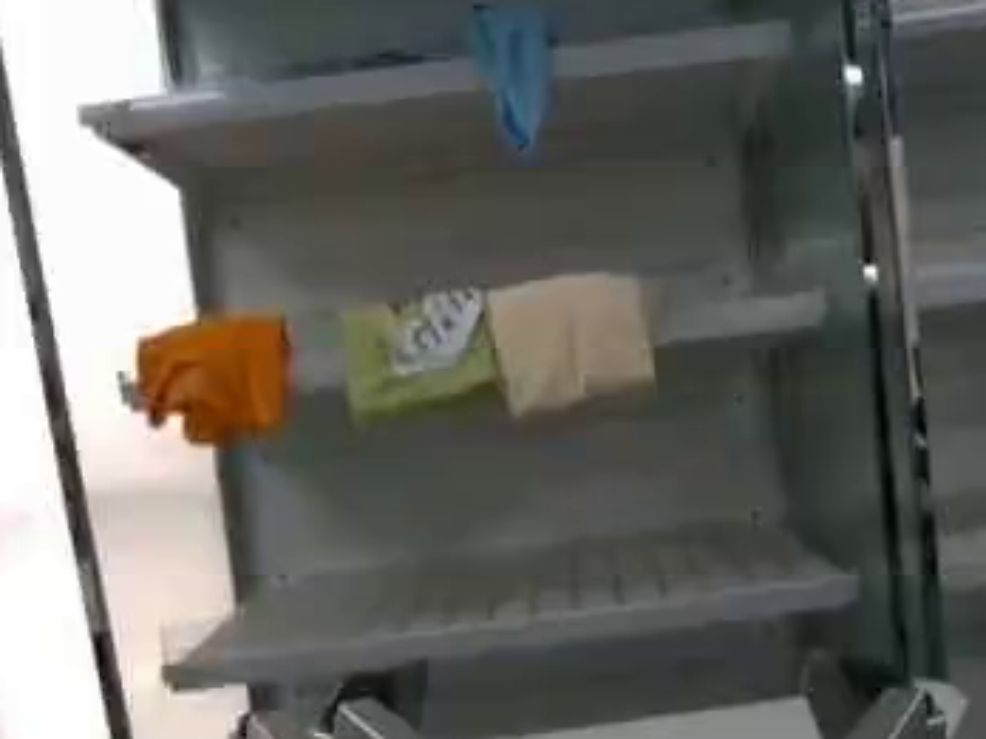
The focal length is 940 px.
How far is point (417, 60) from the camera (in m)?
1.248
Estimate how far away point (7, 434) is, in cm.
177.6
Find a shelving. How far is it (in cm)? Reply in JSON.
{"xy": [324, 627], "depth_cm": 128.6}
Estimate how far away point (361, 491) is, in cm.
155.4
